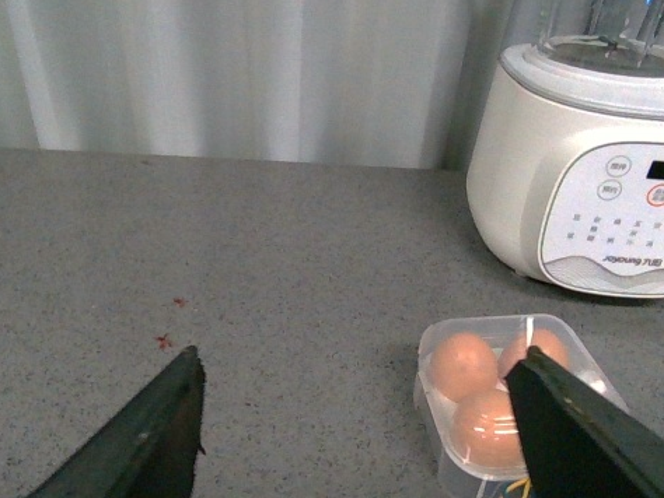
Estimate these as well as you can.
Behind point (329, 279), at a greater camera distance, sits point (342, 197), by 14 centimeters.
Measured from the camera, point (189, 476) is 9 centimeters away.
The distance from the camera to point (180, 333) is 42 centimeters.
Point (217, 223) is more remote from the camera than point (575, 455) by 48 centimeters.
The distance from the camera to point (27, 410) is 34 centimeters.
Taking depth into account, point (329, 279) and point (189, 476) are 40 centimeters apart.
